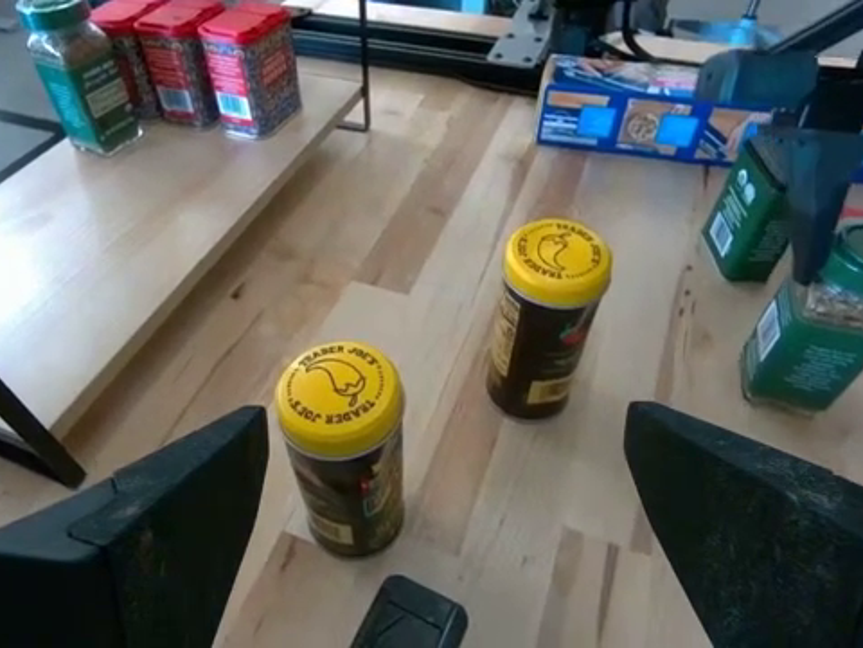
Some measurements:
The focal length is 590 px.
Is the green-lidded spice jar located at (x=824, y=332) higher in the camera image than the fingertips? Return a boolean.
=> True.
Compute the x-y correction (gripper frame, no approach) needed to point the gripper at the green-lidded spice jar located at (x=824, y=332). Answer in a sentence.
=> Move 206 millimeters to the right and 43 millimeters down.
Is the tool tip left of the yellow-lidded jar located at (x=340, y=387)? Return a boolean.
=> false
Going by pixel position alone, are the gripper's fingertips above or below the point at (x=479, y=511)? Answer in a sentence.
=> In the image, the gripper's fingertips are above the point at (x=479, y=511).
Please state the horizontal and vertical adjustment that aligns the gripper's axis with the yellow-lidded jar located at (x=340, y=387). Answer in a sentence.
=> The sideways and vertical offset from the gripper's axis to the yellow-lidded jar located at (x=340, y=387) is 28 millimeters to the left and 39 millimeters down.
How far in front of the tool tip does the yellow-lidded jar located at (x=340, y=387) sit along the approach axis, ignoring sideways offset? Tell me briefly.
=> 101 millimeters from the fingertips.
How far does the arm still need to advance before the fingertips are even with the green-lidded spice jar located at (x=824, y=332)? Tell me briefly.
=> 173 millimeters from the fingertips.
